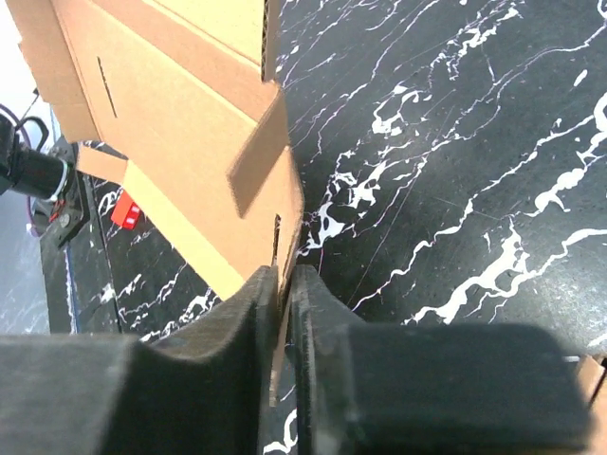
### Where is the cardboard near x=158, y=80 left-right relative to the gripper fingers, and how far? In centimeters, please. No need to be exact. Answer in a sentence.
The side-to-side move that centers the gripper on the cardboard near x=158, y=80 is 8 cm to the left.

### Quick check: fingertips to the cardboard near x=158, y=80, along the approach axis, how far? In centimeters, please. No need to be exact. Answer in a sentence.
The forward distance from the fingertips along the approach axis to the cardboard near x=158, y=80 is 13 cm.

